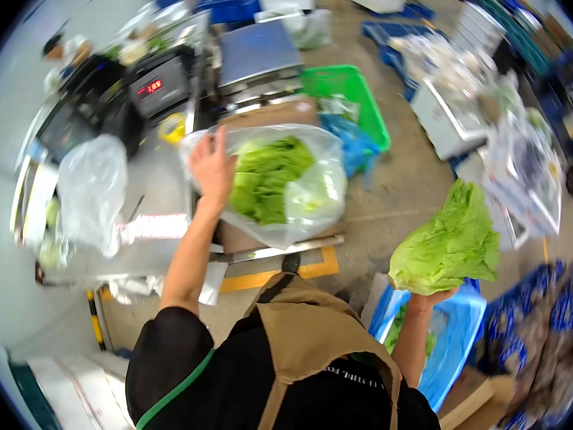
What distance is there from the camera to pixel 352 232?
1.324 meters

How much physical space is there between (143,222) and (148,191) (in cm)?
12.0

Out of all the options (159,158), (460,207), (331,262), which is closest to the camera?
(460,207)

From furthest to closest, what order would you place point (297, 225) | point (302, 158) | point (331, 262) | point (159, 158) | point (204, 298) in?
point (331, 262) > point (204, 298) > point (159, 158) > point (302, 158) > point (297, 225)

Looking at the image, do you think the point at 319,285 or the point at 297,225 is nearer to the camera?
the point at 297,225

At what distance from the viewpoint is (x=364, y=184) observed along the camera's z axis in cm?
129.0

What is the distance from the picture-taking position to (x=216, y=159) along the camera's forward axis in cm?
39.7

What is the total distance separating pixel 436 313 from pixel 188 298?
0.971 metres

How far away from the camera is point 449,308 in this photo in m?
0.719

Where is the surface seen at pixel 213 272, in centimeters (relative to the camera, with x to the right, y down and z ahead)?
(-34.5, 26.8, 97.6)

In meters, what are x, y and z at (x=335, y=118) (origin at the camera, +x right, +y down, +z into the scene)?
(0.336, -0.674, 1.407)

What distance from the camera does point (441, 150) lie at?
1.064m

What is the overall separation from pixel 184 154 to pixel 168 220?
1.028 feet

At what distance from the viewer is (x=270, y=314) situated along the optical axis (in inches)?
11.41

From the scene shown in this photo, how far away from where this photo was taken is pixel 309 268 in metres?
1.325

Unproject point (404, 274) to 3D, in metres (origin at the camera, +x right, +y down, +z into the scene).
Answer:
(0.175, 0.089, 0.286)

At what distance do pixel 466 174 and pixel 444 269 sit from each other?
1.062 m

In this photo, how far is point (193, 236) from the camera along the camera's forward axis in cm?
37.0

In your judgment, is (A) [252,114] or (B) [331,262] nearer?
(A) [252,114]

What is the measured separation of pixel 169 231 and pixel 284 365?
22.86 inches

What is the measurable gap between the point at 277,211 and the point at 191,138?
0.316 meters

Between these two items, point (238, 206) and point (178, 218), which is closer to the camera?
point (178, 218)

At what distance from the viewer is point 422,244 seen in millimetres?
282
